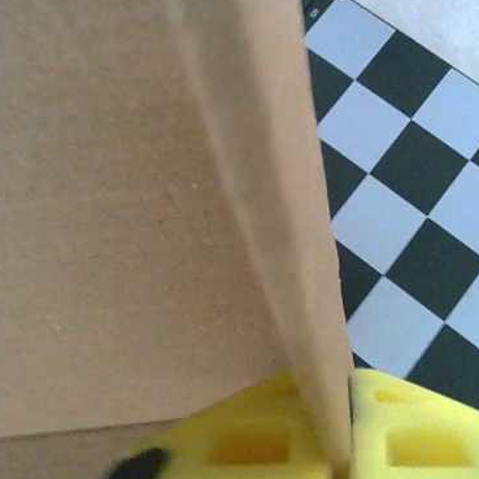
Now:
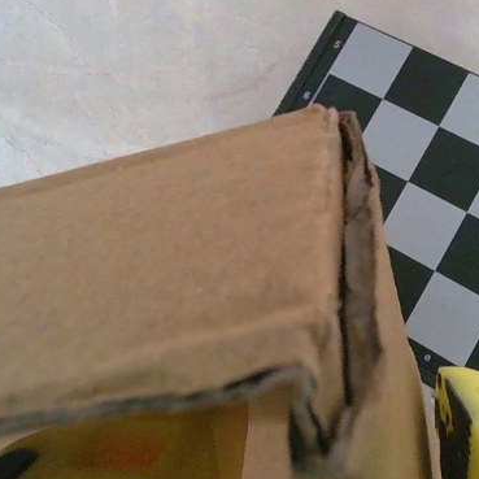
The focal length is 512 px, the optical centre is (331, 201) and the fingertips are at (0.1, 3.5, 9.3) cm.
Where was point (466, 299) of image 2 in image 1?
[413, 310]
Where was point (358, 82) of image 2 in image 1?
[331, 57]
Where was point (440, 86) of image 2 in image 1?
[419, 77]
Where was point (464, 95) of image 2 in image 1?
[442, 91]
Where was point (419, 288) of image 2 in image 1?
[364, 292]
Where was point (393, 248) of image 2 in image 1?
[342, 244]
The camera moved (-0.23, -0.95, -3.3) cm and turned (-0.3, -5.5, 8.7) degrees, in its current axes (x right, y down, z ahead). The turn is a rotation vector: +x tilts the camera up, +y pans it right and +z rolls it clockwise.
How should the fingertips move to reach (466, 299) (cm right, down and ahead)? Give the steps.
Match in image 1: (413, 310)
Lens distortion: small, but the shift is too small to rely on once the turn is undone
Depth ≈ 29.3 cm
Right of the camera = (x - centre x) · depth / focal length = (466 - 331) · 29.3 / 512 = 7.7 cm
Down from the camera = (y - centre y) · depth / focal length = (299 - 201) · 29.3 / 512 = 5.6 cm
From the fingertips = (right, down, depth) - fingertips = (7.7, 5.6, 29.3) - (0.1, 3.5, 9.3) = (7.6, 2.1, 20.0) cm
Between the fingers? no
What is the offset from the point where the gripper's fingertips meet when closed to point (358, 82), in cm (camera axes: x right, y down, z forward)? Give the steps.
Match in image 1: (331, 57)
Lens distortion: small
Corrected for the turn = (331, 57) rotated by (0.3, 5.5, -8.7) degrees = (358, 52)
Disparity in y = 52 - 82 = -30 px
Pixels from centre = 52 - 201 = -149 px
Depth = (focal length · move down - pixels from centre · move ahead) / disparity = (512 · (-0.95) - (-149) · (-3.3)) / (-30) = (-486.4 - 491.7) / (-30) = -978.1 / (-30) = 32.6 cm
Right of the camera = (x - centre x) · depth / focal length = (358 - 331) · 32.6 / 512 = 1.7 cm
Down from the camera = (y - centre y) · depth / focal length = (82 - 201) · 32.6 / 512 = -7.6 cm
From the fingertips = (right, down, depth) - fingertips = (1.7, -7.6, 32.6) - (0.1, 3.5, 9.3) = (1.6, -11.1, 23.3) cm
Between the fingers? no
